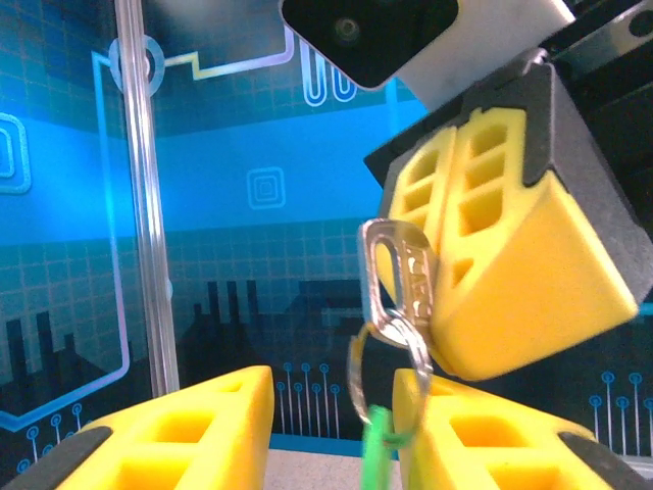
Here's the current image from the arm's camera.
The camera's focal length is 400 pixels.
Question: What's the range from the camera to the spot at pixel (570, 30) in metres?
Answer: 0.11

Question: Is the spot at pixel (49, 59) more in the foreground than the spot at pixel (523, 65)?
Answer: no

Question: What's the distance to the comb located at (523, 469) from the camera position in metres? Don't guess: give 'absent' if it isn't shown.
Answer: absent

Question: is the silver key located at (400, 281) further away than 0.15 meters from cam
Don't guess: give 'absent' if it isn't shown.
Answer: no

